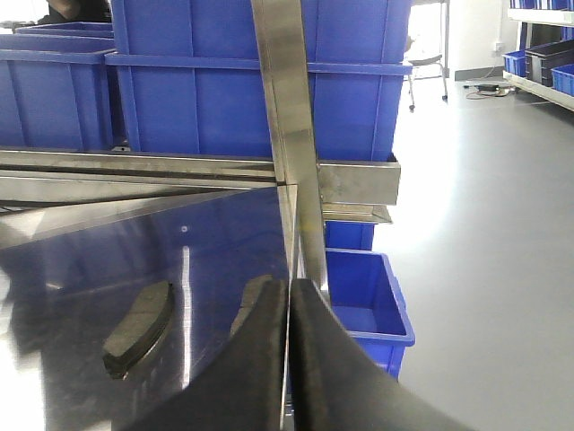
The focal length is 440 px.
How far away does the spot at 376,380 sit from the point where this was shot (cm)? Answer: 7.3 centimeters
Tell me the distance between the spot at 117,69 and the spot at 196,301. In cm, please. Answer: 45.2 centimeters
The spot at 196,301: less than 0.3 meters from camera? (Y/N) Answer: N
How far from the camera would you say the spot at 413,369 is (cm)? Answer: 142.5 centimeters
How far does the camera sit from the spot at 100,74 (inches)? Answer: 28.8 inches
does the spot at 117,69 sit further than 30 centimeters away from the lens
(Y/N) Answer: Y
